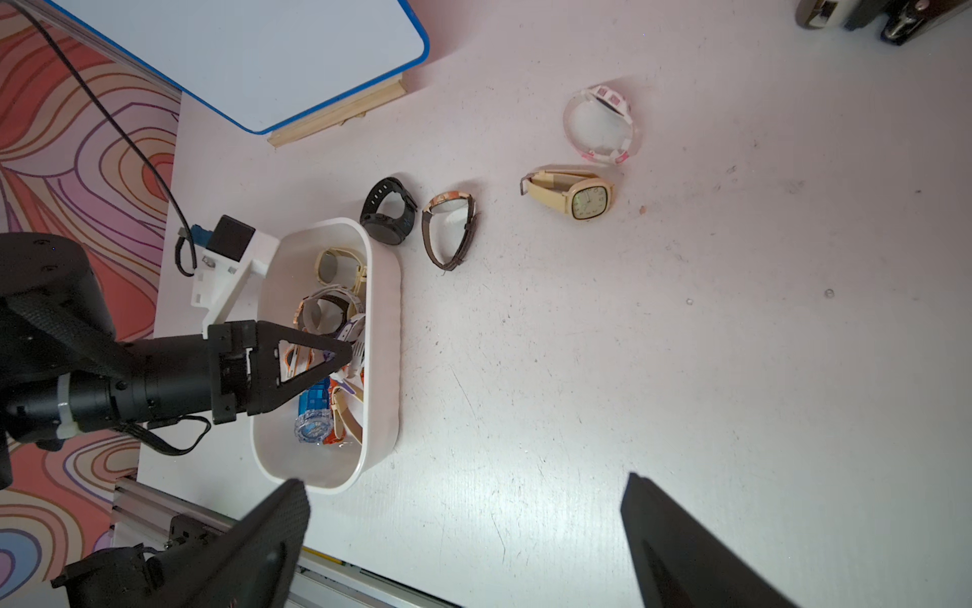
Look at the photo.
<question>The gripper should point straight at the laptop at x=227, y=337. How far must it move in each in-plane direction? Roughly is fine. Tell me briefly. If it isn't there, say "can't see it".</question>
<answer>can't see it</answer>
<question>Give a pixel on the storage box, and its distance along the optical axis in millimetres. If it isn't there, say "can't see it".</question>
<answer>x=387, y=327, 348 millimeters</answer>
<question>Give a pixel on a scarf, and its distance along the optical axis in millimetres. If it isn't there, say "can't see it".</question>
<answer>can't see it</answer>
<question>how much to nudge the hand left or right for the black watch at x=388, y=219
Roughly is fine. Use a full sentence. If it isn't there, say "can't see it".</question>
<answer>To be in line with the black watch at x=388, y=219, the fingertips should slide 91 millimeters to the left.</answer>
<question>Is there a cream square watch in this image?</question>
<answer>Yep.</answer>
